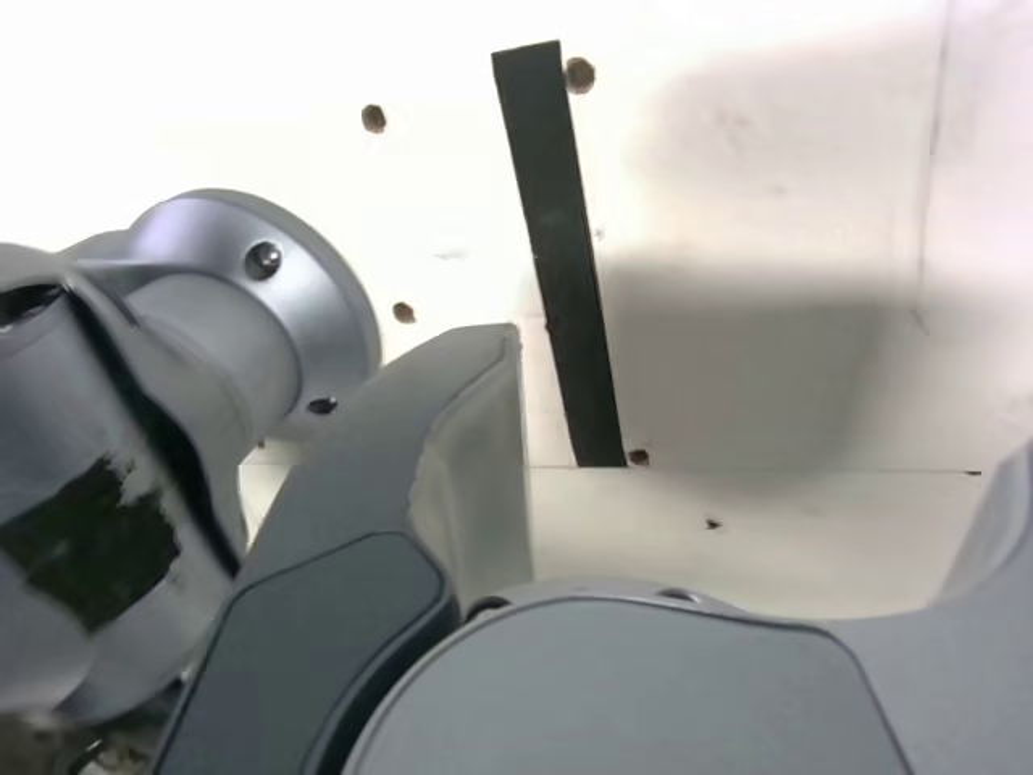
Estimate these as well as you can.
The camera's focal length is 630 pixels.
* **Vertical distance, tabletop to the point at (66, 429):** 10cm.
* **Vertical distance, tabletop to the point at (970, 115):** 0cm.
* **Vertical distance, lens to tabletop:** 19cm.
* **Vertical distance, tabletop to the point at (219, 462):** 7cm.
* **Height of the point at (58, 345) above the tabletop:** 10cm.
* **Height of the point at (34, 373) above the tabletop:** 10cm.
